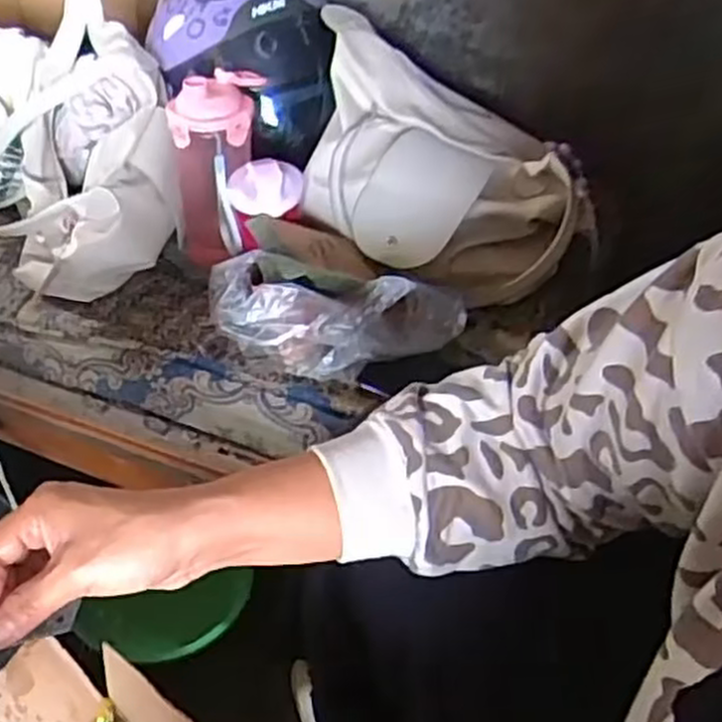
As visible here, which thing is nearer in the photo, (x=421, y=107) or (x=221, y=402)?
(x=221, y=402)

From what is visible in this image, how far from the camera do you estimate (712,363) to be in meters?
0.32

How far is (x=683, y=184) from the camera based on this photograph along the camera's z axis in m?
0.98

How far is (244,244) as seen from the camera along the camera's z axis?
2.686 ft

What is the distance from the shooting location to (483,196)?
0.81m

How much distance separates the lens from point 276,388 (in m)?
0.74

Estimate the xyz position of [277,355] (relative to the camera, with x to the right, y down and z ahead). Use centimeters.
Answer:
(-8.2, -0.4, 74.7)

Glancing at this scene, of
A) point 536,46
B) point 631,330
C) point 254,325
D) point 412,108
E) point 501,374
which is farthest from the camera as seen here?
point 536,46

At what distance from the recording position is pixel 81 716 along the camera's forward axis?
2.314 feet

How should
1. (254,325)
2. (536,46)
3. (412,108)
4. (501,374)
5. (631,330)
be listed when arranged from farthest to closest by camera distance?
(536,46), (412,108), (254,325), (501,374), (631,330)

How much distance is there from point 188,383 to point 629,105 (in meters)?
0.57

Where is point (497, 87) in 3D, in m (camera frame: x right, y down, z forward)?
(0.152, -0.320, 1.019)

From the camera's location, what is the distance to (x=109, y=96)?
855mm

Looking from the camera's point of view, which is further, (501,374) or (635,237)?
(635,237)

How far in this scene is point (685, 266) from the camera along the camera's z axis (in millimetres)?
354

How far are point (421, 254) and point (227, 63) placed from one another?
299 mm

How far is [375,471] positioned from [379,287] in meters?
0.32

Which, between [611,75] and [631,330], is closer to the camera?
[631,330]

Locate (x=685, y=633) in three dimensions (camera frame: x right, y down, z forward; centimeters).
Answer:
(13.4, 11.7, 35.4)

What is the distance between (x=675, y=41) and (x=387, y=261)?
373 mm

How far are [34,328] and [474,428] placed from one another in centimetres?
54.3

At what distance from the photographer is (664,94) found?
3.069 feet

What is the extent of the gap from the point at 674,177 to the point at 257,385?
54.6 cm
